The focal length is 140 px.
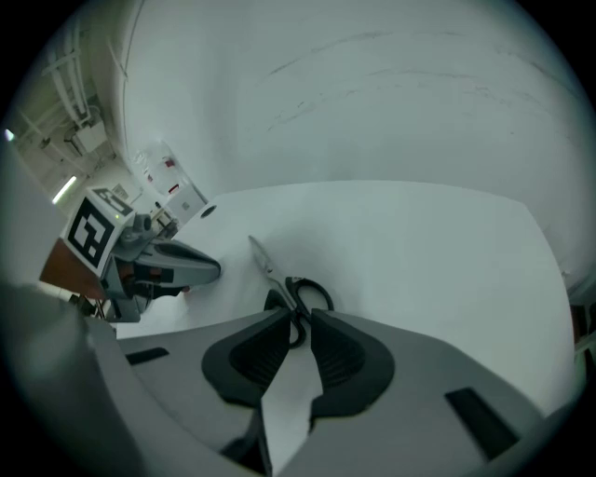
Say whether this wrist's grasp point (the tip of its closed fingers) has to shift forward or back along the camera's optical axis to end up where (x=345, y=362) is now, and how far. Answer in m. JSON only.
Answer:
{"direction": "back", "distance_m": 0.048}

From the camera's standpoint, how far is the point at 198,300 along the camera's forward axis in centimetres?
17.5

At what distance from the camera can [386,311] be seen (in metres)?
0.100

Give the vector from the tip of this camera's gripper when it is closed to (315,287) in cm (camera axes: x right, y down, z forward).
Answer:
(2.2, -0.6, 2.7)

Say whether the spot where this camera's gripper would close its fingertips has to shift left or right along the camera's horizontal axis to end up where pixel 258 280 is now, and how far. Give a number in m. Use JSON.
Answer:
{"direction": "left", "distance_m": 0.044}

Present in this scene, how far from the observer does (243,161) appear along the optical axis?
0.599m

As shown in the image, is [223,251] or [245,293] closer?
[245,293]

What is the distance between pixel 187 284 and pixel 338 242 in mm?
188

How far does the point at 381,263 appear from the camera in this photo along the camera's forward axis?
13.1 cm

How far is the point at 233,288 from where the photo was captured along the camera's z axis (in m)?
0.171

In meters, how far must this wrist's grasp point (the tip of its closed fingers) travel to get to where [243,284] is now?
0.091

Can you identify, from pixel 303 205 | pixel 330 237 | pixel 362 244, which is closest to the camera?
pixel 362 244

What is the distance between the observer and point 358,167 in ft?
1.292

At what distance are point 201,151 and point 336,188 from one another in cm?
90.2

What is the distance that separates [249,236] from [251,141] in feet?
1.593

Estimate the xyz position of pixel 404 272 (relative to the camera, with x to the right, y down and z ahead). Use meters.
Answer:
(0.100, 0.032, 0.115)

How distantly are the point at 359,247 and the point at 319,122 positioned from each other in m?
0.407

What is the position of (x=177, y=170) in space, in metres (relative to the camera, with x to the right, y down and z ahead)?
(-1.065, -0.601, 0.923)

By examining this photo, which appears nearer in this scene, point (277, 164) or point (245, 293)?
point (245, 293)

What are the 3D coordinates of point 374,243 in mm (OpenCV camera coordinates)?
(85, 5, 148)

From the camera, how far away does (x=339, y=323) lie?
0.256ft

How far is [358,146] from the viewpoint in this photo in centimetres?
35.0

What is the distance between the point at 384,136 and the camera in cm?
29.6

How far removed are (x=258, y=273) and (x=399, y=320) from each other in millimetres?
160

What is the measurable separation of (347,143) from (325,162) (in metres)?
0.100

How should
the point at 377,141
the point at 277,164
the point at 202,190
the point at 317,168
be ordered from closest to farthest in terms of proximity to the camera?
1. the point at 377,141
2. the point at 317,168
3. the point at 277,164
4. the point at 202,190

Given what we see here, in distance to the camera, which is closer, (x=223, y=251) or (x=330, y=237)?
(x=330, y=237)
